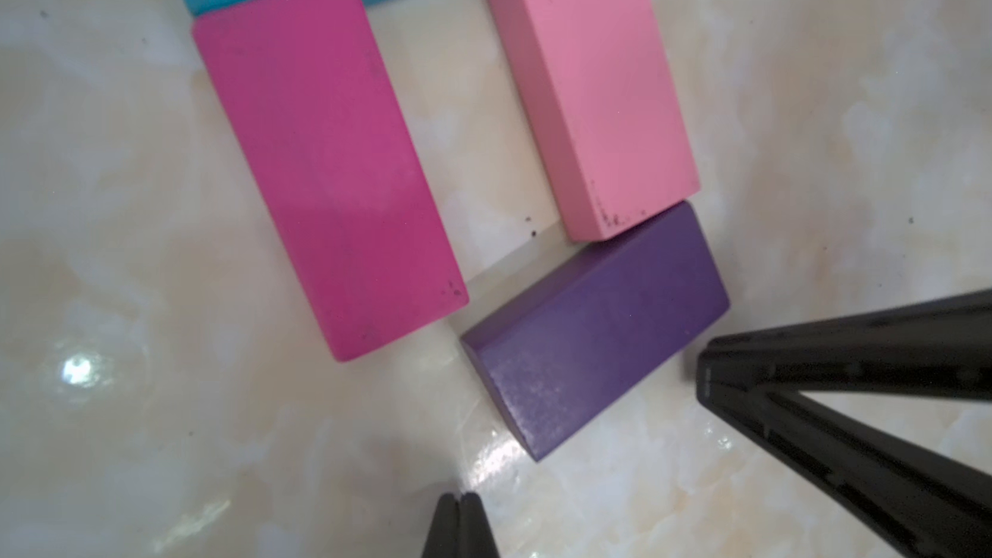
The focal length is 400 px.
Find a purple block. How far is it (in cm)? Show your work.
Location: (595, 325)
Edges: (495, 402), (708, 250)
Span in the image = sqrt((708 - 495)**2 + (402 - 250)**2) = 262 px
Real span ~ 6.1 cm
Depth = focal length * real span / span in the image = 400 * 6.1 / 262 = 9.3 cm
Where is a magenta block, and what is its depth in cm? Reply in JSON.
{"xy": [328, 173], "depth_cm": 7.2}
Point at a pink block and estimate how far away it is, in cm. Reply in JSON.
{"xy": [589, 84], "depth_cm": 8.3}
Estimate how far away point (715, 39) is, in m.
0.11
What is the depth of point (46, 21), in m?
0.07
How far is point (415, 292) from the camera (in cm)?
7.8
